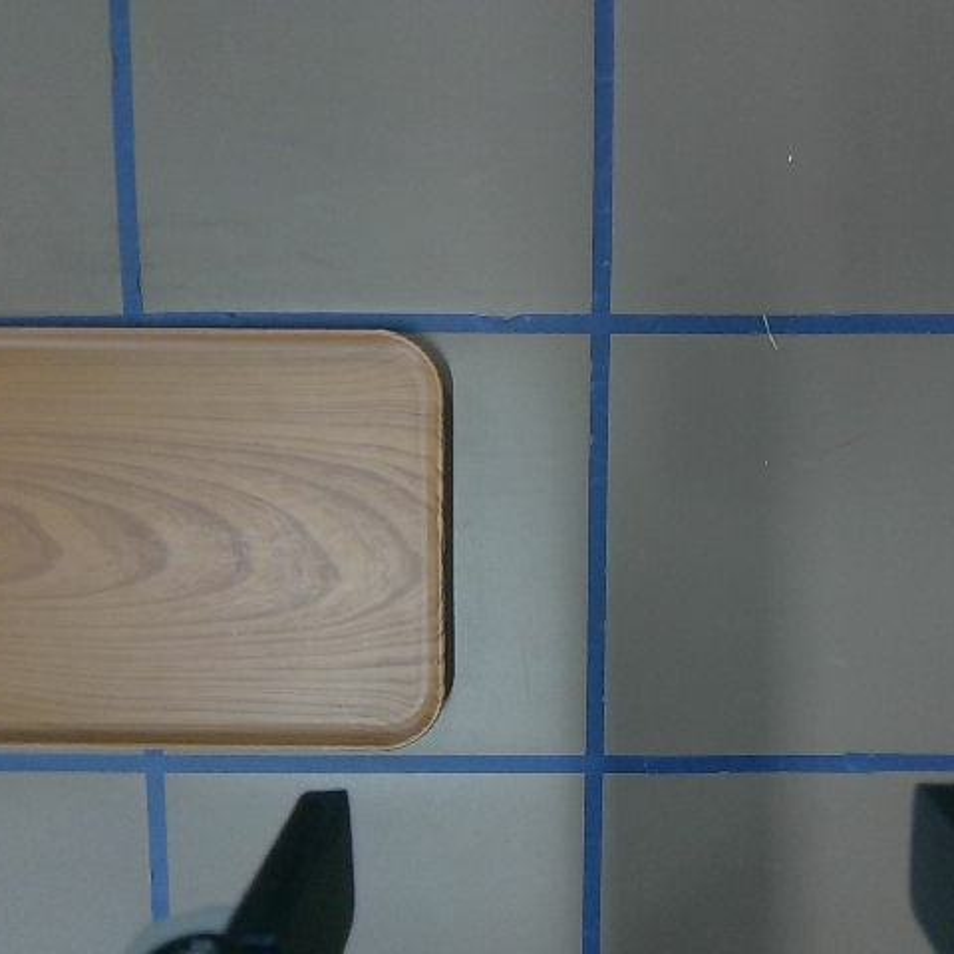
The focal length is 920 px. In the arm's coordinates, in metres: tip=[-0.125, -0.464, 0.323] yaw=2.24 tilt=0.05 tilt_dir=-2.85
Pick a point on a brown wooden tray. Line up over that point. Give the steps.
Brown wooden tray: pixel (169, 539)
Going straight down, the gripper lands at: (572, 543)
Error right in the image ~ -0.214 m
Error up in the image ~ 0.008 m
Image right, in the arm's axes = (cos(yaw), sin(yaw)) = (cos(2.24), sin(2.24)) = (-0.620, 0.784)
Image up, in the arm's axes = (-sin(yaw), cos(yaw)) = (-0.784, -0.620)
Move = error right * image right + error up * image up = -0.214 * (-0.620, 0.784) + 0.008 * (-0.784, -0.620) = (0.126, -0.173) m
New position = tip + move = (-0.125, -0.464) + (0.126, -0.173) = (0.001, -0.637) m
Length of the move = sqrt(0.126**2 + (-0.173)**2) = 0.214 m
Lined up before the move (within 0.02 m)? 0.214 >= 0.02, so no
